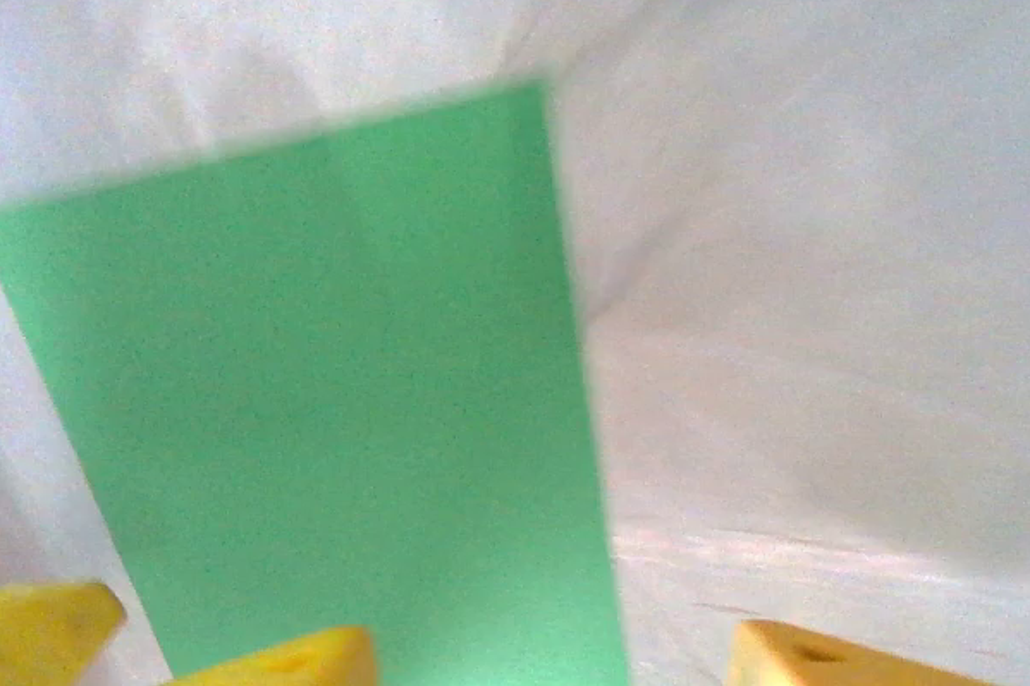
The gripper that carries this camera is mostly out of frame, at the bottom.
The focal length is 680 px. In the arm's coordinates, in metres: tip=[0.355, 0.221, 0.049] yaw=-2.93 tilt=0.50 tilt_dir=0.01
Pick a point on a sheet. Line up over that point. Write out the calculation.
Sheet: pixel (343, 422)
Where the gripper would land: (646, 532)
Offset right in the picture ≈ -0.073 m
Offset up in the picture ≈ 0.009 m
Picture right, in the arm's axes = (cos(yaw), sin(yaw)) = (cos(-2.93), sin(-2.93)) = (-0.978, -0.210)
Picture up, in the arm's axes = (-sin(yaw), cos(yaw)) = (0.210, -0.978)
Move = offset right × picture right + offset up × picture up = -0.073 × (-0.978, -0.210) + 0.009 × (0.210, -0.978) = (0.073, 0.007) m
Goal = tip + move = (0.355, 0.221) + (0.073, 0.007) = (0.428, 0.228) m
Length of the move = √(0.073² + 0.007²) = 0.073 m
Lined up before moving (within 0.02 m)? 0.073 ≥ 0.02, so no
